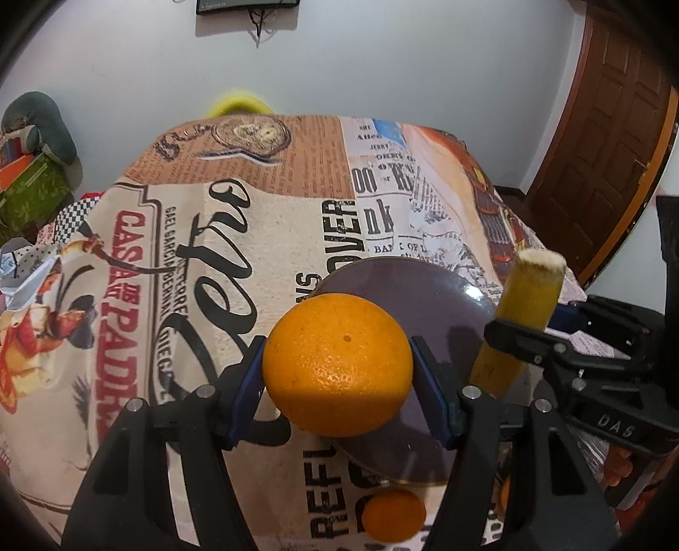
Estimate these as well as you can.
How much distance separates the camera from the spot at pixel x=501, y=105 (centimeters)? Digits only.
114
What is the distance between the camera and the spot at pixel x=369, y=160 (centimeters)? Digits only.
37
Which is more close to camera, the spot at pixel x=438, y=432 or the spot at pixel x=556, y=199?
spot at pixel x=438, y=432
